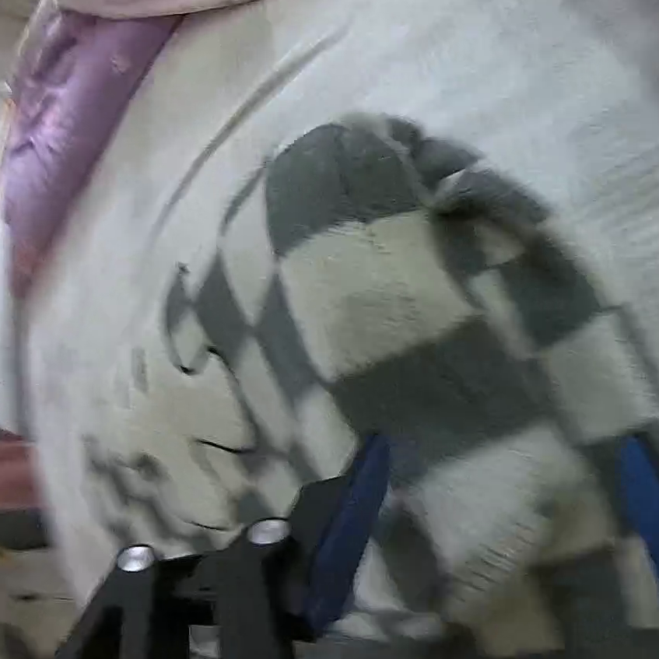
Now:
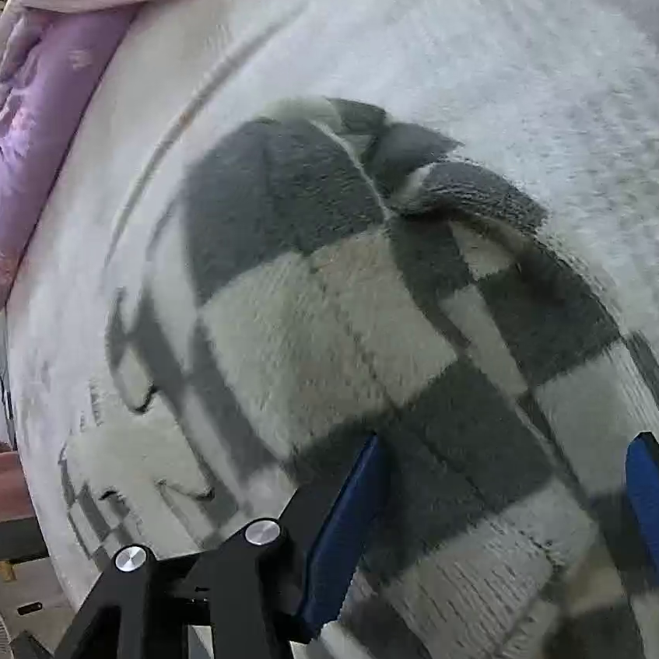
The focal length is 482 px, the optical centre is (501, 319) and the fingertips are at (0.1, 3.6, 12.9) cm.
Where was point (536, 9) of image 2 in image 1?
[548, 44]
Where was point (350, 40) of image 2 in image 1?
[387, 64]
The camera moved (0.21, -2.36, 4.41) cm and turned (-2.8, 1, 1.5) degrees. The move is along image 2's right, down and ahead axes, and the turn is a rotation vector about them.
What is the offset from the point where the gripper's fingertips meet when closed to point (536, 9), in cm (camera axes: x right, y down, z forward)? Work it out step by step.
Same point in image 1: (548, 44)
Lens distortion: too large to triangulate
Depth ≈ 21.1 cm
Right of the camera ≈ 1.8 cm
Down from the camera ≈ -16.0 cm
From the fingertips = (right, down, depth) - fingertips = (1.8, -16.0, 21.1) - (0.1, 3.6, 12.9) = (1.7, -19.6, 8.2) cm
Would the fingertips close on that exact spot? no
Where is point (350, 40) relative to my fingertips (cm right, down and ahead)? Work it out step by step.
Same point in image 1: (387, 64)
Lens distortion: too large to triangulate
Depth ≈ 25.9 cm
Right of the camera ≈ -9.6 cm
Down from the camera ≈ -17.8 cm
From the fingertips = (right, down, depth) - fingertips = (-9.6, -17.8, 25.9) - (0.1, 3.6, 12.9) = (-9.7, -21.4, 13.0) cm
Would the fingertips close on that exact spot? no
